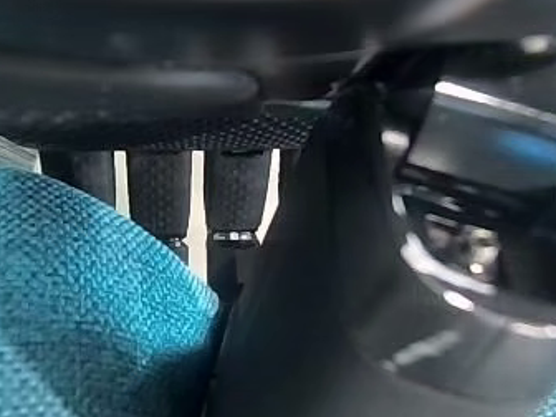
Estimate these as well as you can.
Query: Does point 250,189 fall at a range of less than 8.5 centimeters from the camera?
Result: no
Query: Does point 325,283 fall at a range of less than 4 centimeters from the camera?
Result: no
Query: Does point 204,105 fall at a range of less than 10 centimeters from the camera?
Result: yes
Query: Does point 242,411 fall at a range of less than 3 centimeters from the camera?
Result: no
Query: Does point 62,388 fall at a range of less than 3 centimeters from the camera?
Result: no
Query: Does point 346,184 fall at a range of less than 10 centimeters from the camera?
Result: yes
